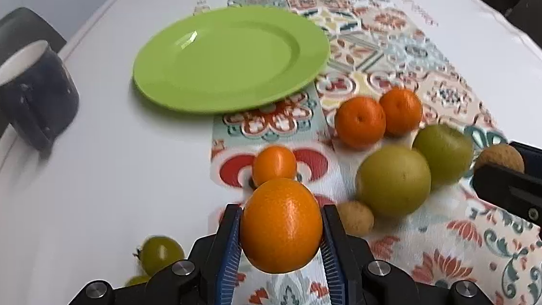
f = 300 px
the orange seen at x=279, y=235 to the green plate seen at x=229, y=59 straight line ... 10.3 inches
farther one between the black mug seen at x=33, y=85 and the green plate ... The green plate
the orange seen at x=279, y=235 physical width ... 1.2 inches
